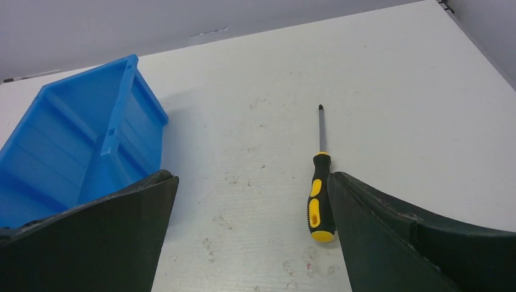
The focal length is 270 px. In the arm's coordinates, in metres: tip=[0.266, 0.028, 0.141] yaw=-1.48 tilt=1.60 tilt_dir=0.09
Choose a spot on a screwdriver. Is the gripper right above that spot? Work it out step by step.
Screwdriver: at (321, 223)
Where the gripper would land: (289, 259)
Gap right in the picture ≈ 0.035 m
Gap up in the picture ≈ 0.020 m
Picture right, in the arm's axes = (cos(yaw), sin(yaw)) = (cos(-1.48), sin(-1.48)) = (0.091, -0.996)
Picture up, in the arm's axes = (-sin(yaw), cos(yaw)) = (0.996, 0.091)
Move = gap right × picture right + gap up × picture up = 0.035 × (0.091, -0.996) + 0.020 × (0.996, 0.091) = (0.023, -0.033) m
New position = tip + move = (0.266, 0.028) + (0.023, -0.033) = (0.289, -0.005) m
Distance to move = √(0.023² + (-0.033)²) = 0.040 m
Lined up (within 0.02 m)? 0.040 ≥ 0.02, so no
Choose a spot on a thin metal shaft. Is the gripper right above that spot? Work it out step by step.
Thin metal shaft: at (321, 109)
Where the gripper would land: (289, 259)
Gap right in the picture ≈ 0.061 m
Gap up in the picture ≈ 0.198 m
Picture right, in the arm's axes = (cos(yaw), sin(yaw)) = (cos(-1.48), sin(-1.48)) = (0.091, -0.996)
Picture up, in the arm's axes = (-sin(yaw), cos(yaw)) = (0.996, 0.091)
Move = gap right × picture right + gap up × picture up = 0.061 × (0.091, -0.996) + 0.198 × (0.996, 0.091) = (0.203, -0.043) m
New position = tip + move = (0.266, 0.028) + (0.203, -0.043) = (0.469, -0.015) m
Distance to move = √(0.203² + (-0.043)²) = 0.208 m
Lined up (within 0.02 m)? 0.208 ≥ 0.02, so no
